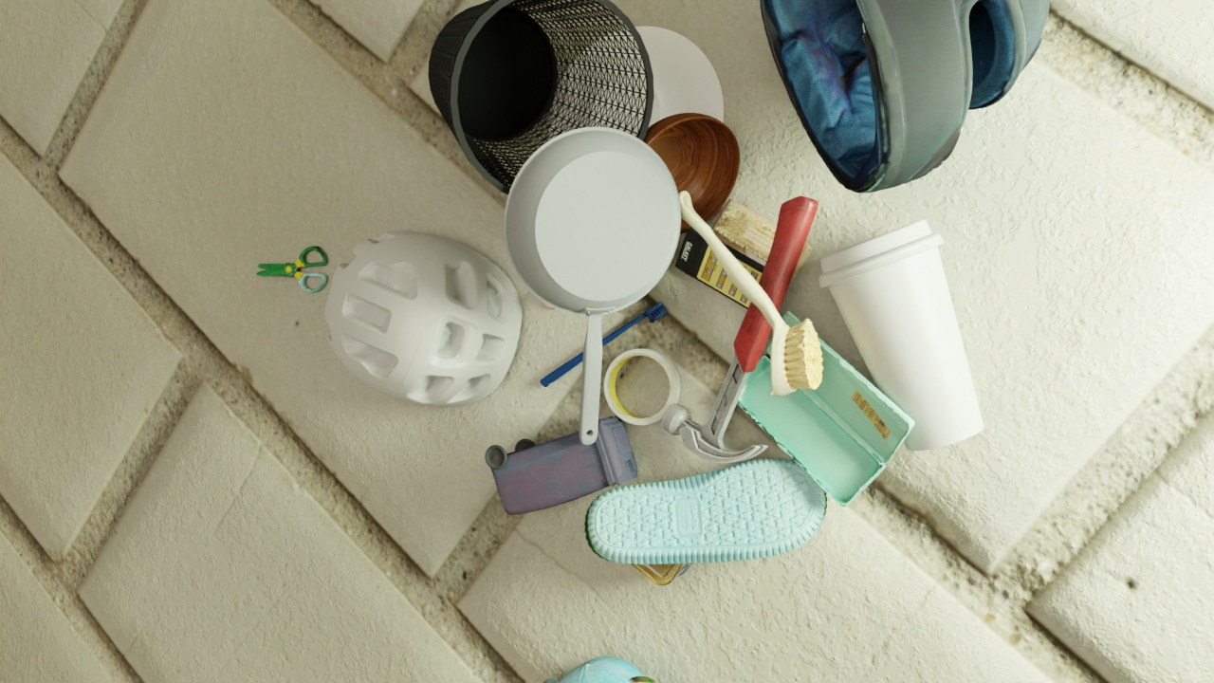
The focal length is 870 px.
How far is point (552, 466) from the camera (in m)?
1.022
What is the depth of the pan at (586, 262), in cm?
94.1
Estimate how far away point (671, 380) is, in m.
1.059
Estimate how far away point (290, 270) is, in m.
1.263
